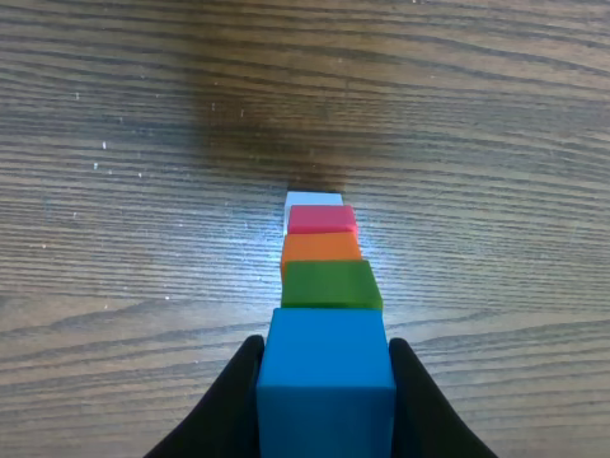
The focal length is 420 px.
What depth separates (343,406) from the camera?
74 mm

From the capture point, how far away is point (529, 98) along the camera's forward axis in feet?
0.61

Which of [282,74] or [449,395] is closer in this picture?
[282,74]

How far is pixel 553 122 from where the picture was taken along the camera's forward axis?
0.620 ft

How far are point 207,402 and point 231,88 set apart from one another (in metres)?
0.15

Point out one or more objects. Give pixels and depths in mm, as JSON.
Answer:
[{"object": "blue cube", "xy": [325, 387], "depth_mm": 74}]

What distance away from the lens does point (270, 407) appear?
7.4 cm

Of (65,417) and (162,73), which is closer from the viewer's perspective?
(162,73)

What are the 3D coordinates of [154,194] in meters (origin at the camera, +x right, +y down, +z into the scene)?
(-0.072, -0.017, 0.203)

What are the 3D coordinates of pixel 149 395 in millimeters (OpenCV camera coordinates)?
(-89, 95, 240)

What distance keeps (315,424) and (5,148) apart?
19.9cm

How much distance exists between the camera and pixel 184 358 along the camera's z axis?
23.2 cm

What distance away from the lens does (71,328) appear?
0.744ft

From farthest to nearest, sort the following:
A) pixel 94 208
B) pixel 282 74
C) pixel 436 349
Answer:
pixel 436 349, pixel 94 208, pixel 282 74

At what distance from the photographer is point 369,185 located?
0.655 feet

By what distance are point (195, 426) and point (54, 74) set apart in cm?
18.4

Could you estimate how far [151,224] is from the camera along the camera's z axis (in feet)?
0.68

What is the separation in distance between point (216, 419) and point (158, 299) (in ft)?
0.56
